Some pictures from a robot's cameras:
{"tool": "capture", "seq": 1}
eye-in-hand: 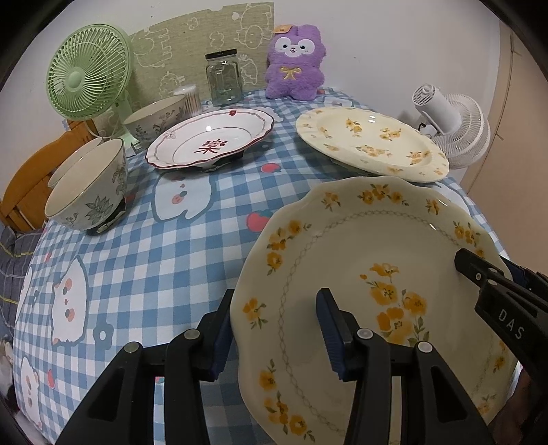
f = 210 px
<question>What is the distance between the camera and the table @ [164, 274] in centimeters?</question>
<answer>15.3</answer>
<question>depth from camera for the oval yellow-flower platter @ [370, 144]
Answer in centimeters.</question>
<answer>25.4</answer>
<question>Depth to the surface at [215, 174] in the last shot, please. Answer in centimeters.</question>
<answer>22.7</answer>
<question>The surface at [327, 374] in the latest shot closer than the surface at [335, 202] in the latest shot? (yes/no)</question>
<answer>yes</answer>
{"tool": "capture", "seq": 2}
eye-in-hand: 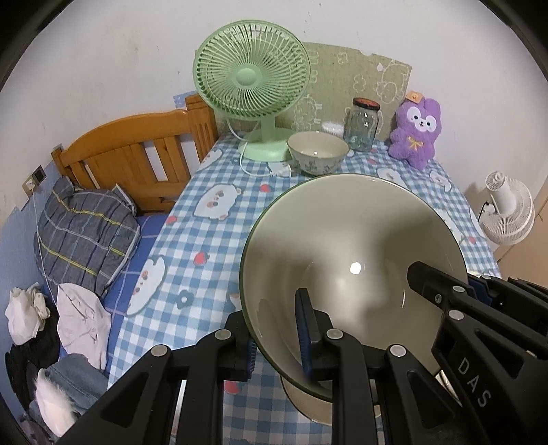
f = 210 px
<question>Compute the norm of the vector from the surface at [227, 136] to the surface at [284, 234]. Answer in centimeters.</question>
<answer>55.2</answer>
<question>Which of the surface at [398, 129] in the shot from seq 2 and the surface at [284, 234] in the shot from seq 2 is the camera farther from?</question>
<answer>surface at [398, 129] in the shot from seq 2</answer>
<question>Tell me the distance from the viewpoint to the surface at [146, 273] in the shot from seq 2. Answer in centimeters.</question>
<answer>28.2</answer>
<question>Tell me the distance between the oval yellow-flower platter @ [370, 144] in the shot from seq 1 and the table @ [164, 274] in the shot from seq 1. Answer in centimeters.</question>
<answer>29.4</answer>
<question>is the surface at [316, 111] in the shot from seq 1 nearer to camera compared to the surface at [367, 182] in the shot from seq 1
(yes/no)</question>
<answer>no</answer>
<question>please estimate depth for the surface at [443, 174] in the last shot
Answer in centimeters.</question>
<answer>46.2</answer>
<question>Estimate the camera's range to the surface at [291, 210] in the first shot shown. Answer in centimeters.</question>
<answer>13.8</answer>
